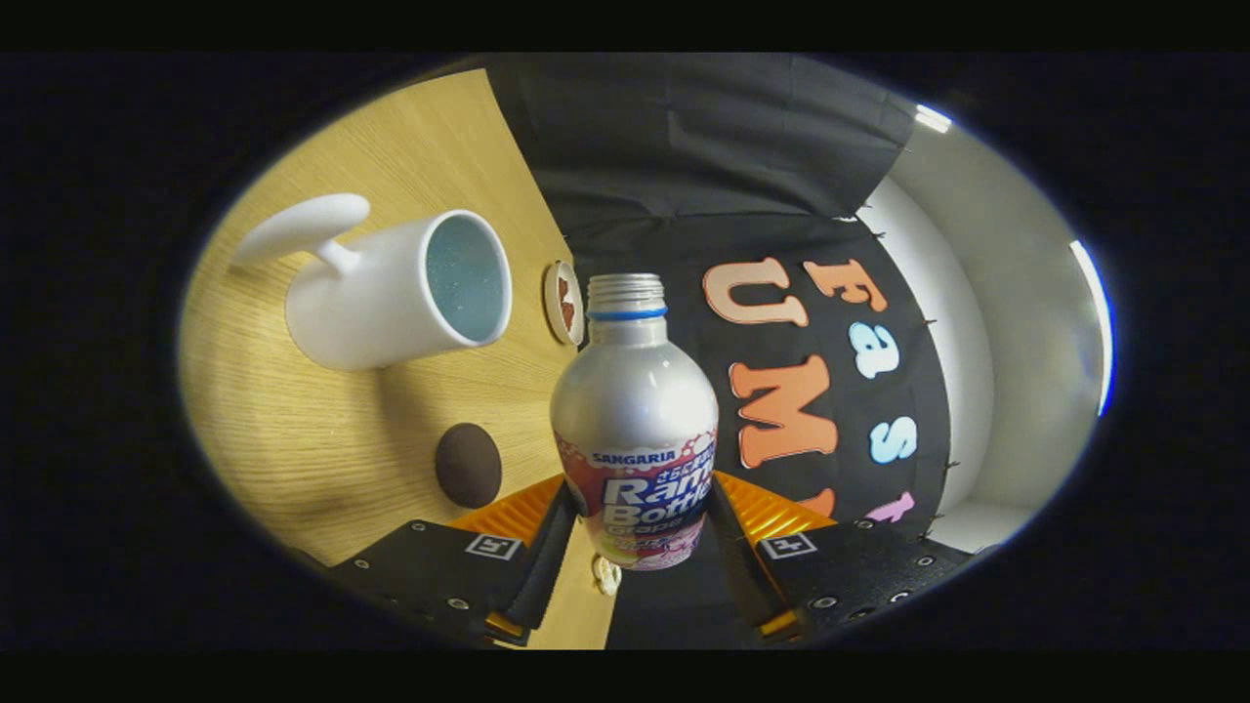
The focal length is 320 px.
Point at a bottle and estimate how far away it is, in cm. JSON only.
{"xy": [636, 413], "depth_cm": 9.6}
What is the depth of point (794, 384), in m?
0.83
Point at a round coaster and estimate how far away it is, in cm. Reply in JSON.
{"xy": [562, 291], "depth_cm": 57.4}
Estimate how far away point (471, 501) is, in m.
0.24
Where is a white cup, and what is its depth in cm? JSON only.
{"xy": [401, 299], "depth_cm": 8.4}
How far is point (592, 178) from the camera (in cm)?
69.4
